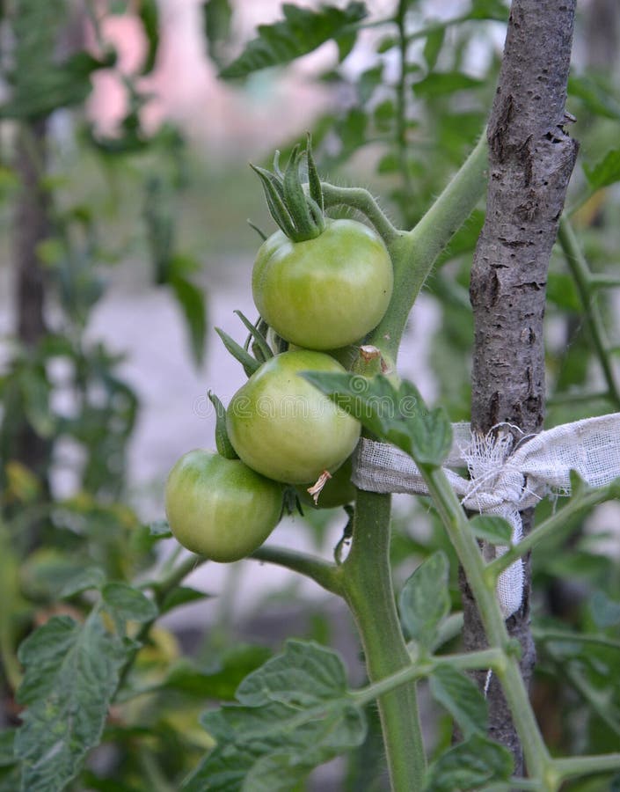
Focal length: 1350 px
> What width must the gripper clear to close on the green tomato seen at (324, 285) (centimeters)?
5.1 cm
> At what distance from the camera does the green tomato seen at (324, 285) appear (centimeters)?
48.9 cm
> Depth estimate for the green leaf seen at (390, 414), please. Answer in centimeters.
45.8 cm
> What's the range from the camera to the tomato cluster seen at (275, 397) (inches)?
19.0 in
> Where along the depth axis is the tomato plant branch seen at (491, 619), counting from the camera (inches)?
17.4 in
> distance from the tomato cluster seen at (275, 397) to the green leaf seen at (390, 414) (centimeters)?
4.7 cm
